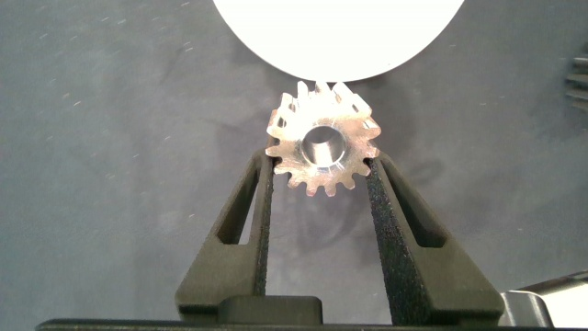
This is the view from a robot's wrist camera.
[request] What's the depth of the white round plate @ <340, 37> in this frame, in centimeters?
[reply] 16.2
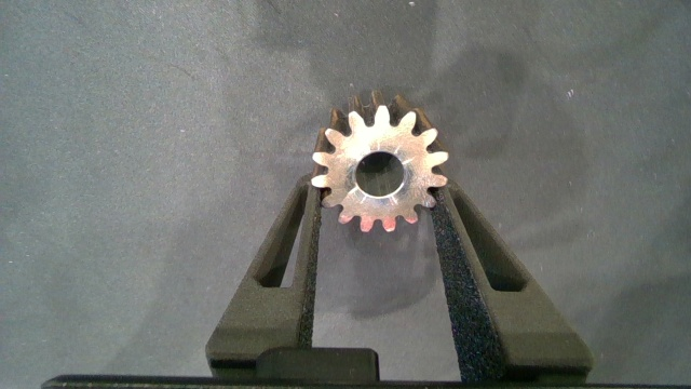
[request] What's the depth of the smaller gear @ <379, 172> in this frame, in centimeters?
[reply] 12.9
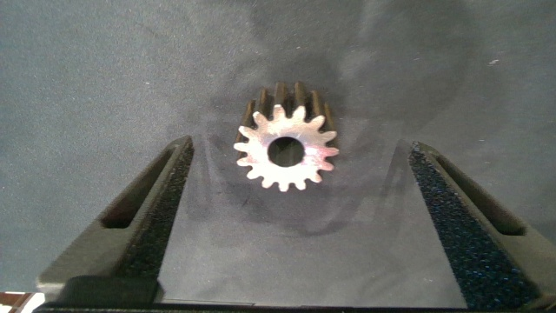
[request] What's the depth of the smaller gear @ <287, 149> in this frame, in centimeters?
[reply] 12.3
